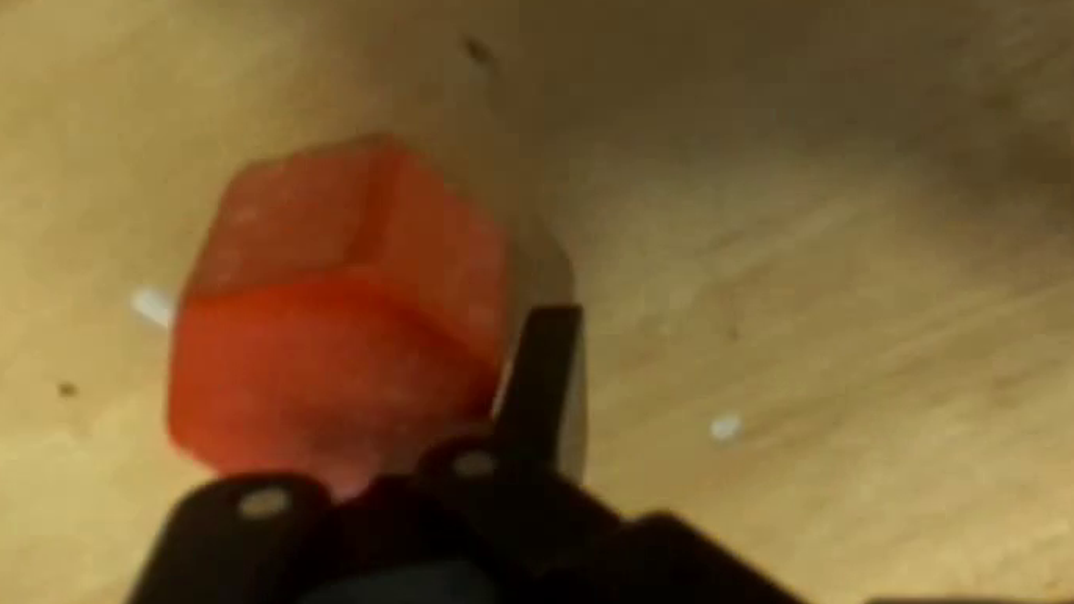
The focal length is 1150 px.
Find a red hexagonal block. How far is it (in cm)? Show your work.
Location: (333, 317)
Endpoints: (186, 279), (508, 347)
Apparent size = √((508 - 186)² + (347 - 279)²) = 329 px
True size ≈ 3.6 cm
Depth = focal length · true size / apparent size = 1150 · 3.6 / 329 = 12.6 cm
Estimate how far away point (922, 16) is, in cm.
13.9
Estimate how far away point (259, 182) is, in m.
0.14
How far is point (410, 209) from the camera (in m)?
0.13
